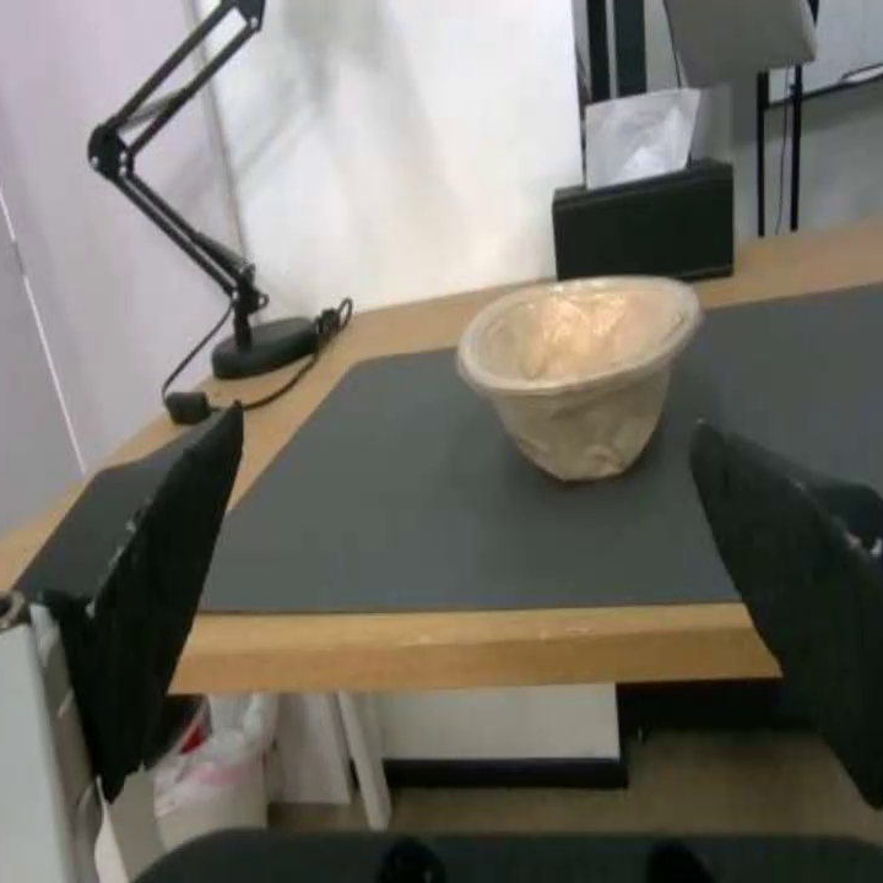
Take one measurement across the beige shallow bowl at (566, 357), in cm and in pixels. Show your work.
True span ≈ 13.8 cm
Endpoints: (474, 318), (664, 399)
Span in pixels = √((664 − 474)² + (399 − 318)²) = 207 px
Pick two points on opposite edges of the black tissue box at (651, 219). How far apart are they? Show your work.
True span ≈ 19.5 cm
Endpoints: (553, 219), (732, 219)
Span in pixels = 732 − 553 = 179 px
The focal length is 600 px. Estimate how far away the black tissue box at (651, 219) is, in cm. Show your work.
Depth = focal length × true span ÷ span in pixels = 600 × 19.5 ÷ 179 = 65.4 cm
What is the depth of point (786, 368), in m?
0.452
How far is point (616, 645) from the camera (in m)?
0.278
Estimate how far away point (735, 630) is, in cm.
26.3
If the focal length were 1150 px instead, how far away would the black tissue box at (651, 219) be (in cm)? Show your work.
Depth = focal length × true span ÷ span in pixels = 1150 × 19.5 ÷ 179 = 125.3 cm
